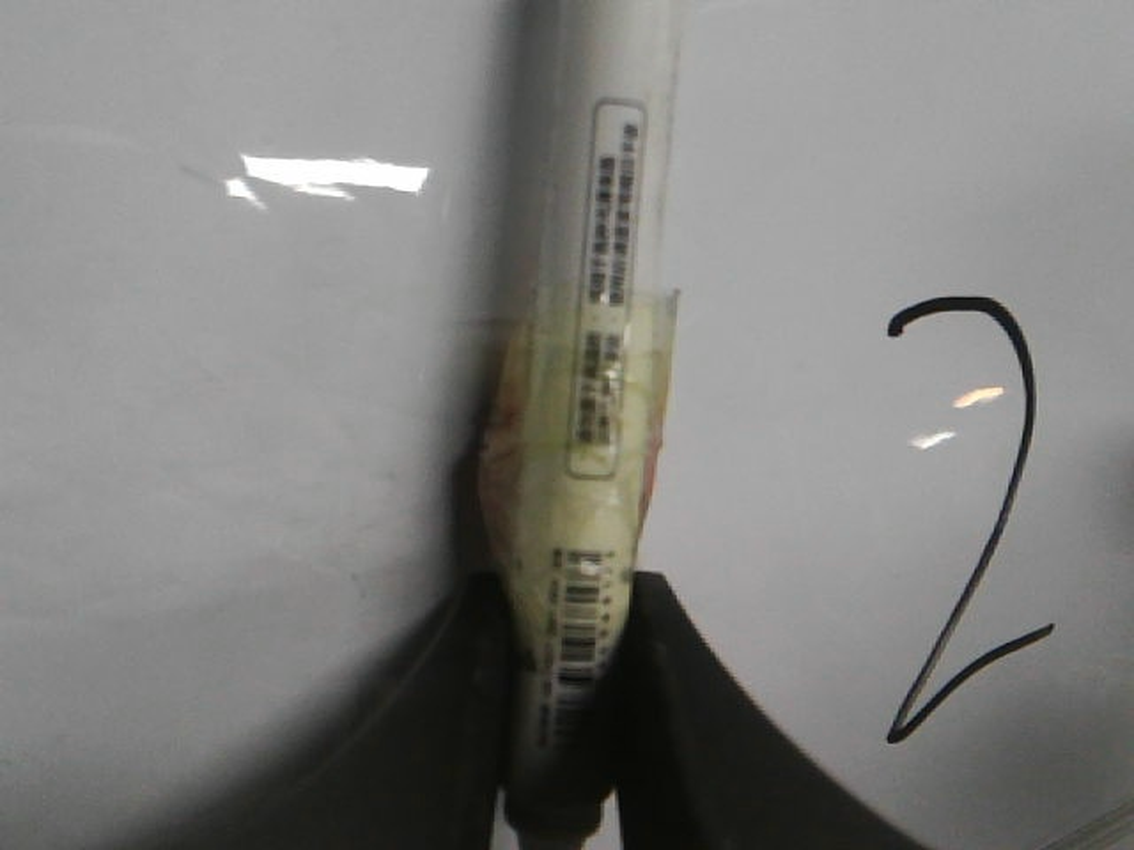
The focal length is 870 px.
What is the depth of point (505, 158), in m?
0.107
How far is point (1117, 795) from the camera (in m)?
0.238
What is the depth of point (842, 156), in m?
0.134
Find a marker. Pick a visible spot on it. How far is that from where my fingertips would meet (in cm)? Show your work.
Where the fingertips would meet: pixel (565, 637), depth ≈ 11.6 cm
Marker: pixel (573, 438), depth ≈ 9.3 cm
Forward = object depth − fingertip depth = 9.3 − 11.6 = -2.3 cm
Right of the fingertips ≈ 0.1 cm
Down from the fingertips ≈ -2.8 cm
Total distance = √(forward² + right² + down²) = √((-2.3)² + 0.1² + (-2.8)²) = 3.6 cm
